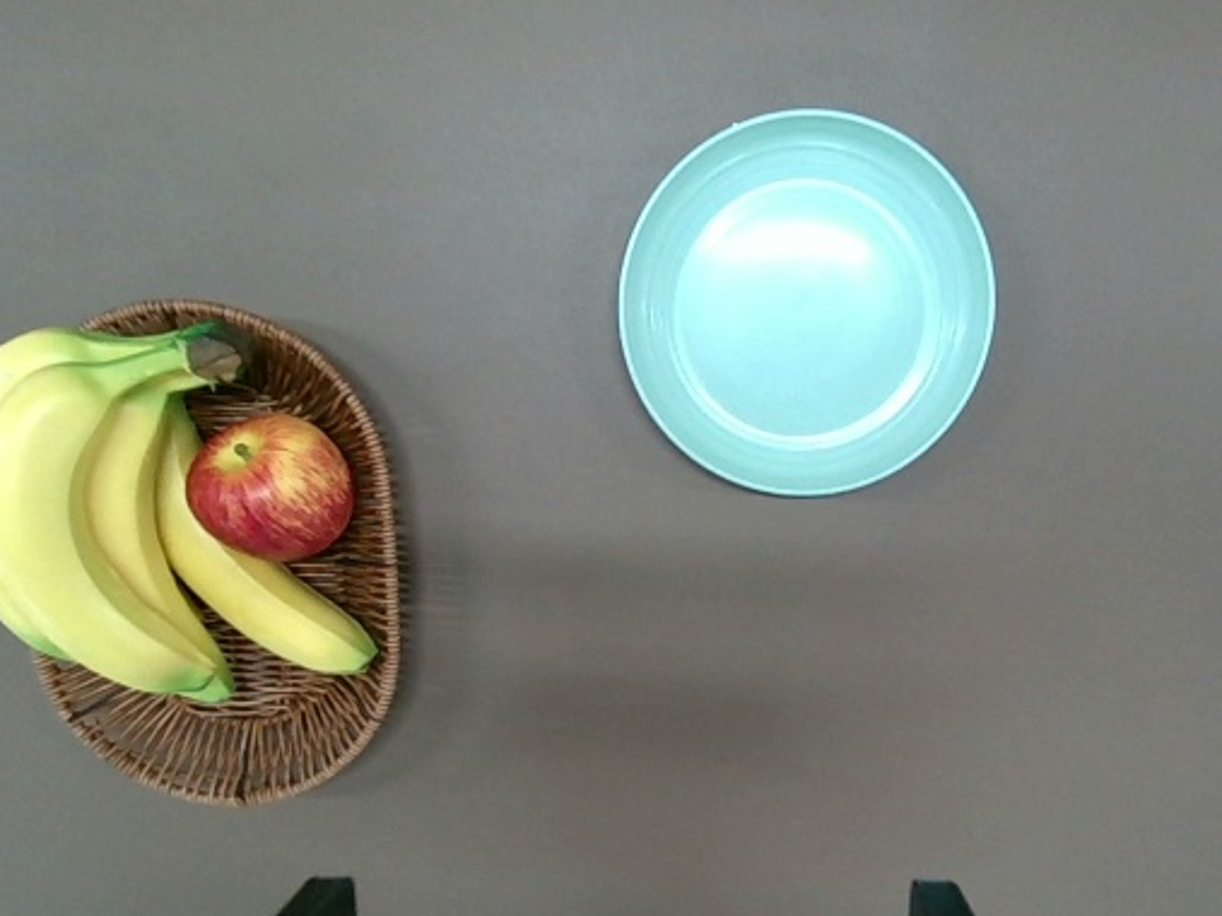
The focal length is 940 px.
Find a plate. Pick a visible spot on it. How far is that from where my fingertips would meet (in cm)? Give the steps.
Where the fingertips would meet: pixel (635, 901), depth: about 16.4 cm
Plate: pixel (808, 295), depth: about 50.5 cm
Forward = object depth - fingertip depth = 50.5 - 16.4 = 34.1 cm
Right of the fingertips: about 7.2 cm
Down from the fingertips: about -19.9 cm
Distance = sqrt(forward^2 + right^2 + down^2) = sqrt(34.1^2 + 7.2^2 + (-19.9)^2) = 40.1 cm
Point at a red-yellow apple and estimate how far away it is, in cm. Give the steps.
Pixel: (271, 488)
Opposite edges: (200, 449), (346, 522)
Size in pixels = sqrt((346 - 200)^2 + (522 - 449)^2) = 163 px
True size: about 7.8 cm
Distance from the camera = focal length * true size / size in pixels = 940 * 7.8 / 163 = 45.0 cm
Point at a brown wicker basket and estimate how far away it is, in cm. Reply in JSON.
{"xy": [292, 724], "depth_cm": 54.3}
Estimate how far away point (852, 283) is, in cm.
50.5
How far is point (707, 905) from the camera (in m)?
0.580
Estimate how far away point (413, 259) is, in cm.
50.4
